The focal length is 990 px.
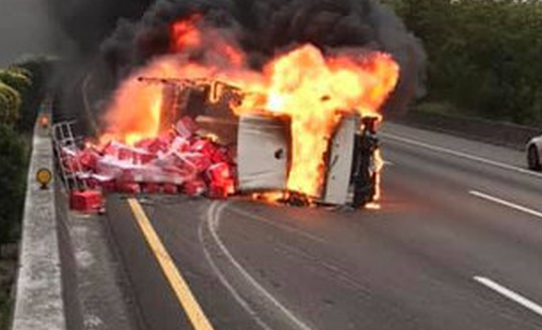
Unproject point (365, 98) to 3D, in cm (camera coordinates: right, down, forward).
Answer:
(148, -104, 1550)

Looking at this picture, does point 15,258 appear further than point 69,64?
No

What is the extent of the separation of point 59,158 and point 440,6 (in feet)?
96.7

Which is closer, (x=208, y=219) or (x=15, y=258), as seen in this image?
(x=15, y=258)

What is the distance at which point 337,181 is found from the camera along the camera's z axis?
47.2 feet

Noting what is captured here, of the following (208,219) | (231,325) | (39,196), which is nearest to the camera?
(231,325)

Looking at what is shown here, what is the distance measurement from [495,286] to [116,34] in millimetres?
14161

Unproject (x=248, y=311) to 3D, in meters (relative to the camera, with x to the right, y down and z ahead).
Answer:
(-0.18, 1.20, 8.17)

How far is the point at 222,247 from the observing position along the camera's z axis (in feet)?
36.1

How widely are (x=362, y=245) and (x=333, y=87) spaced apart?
4293mm

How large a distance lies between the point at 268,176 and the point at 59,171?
3.08 m

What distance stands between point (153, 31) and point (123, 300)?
11339mm

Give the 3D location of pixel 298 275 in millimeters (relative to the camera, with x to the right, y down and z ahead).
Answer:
(264, 1070, 9662)

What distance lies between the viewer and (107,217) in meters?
12.8

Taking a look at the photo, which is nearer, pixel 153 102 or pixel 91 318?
pixel 91 318

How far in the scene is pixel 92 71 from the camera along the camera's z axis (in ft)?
91.3

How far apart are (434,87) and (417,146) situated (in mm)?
14340

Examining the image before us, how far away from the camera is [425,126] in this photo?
36304 millimetres

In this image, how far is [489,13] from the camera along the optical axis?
38161 millimetres

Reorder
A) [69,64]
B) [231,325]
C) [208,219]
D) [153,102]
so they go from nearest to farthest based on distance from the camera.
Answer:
[231,325] < [208,219] < [153,102] < [69,64]

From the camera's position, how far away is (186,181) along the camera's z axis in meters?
15.0

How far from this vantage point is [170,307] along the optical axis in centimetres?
820

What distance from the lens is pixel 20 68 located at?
31.0 m
